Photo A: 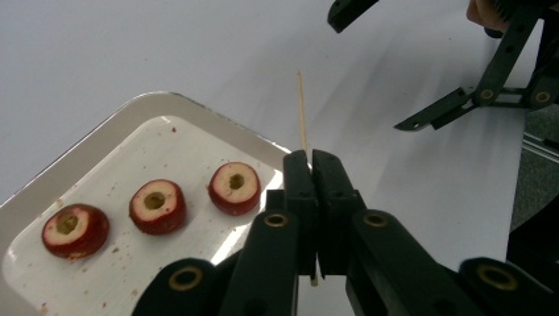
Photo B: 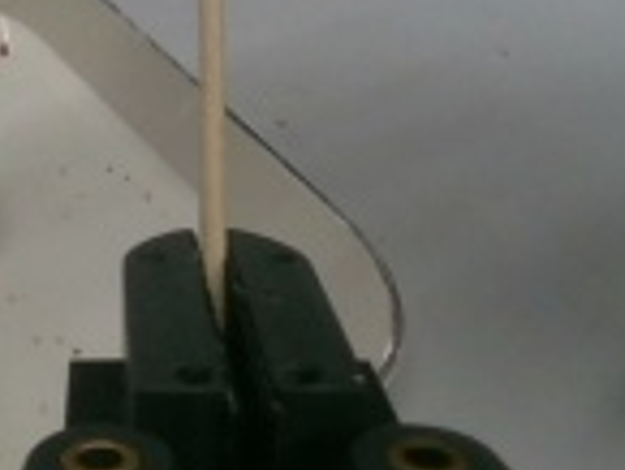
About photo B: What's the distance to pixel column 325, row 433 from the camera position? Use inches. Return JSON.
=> {"result_in": 3.0}
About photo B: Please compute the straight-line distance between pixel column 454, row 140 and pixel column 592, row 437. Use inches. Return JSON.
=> {"result_in": 3.5}
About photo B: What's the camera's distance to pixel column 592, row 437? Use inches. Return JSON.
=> {"result_in": 7.9}
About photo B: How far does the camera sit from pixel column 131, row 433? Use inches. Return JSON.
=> {"result_in": 2.8}
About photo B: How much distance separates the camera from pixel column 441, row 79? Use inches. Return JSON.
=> {"result_in": 10.8}
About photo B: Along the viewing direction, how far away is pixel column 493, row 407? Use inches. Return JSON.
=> {"result_in": 7.7}
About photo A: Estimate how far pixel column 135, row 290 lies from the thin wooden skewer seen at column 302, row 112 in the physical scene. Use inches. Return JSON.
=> {"result_in": 6.3}
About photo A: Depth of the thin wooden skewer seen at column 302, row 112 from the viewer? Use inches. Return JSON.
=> {"result_in": 8.8}
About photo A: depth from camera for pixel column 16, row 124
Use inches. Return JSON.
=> {"result_in": 7.9}
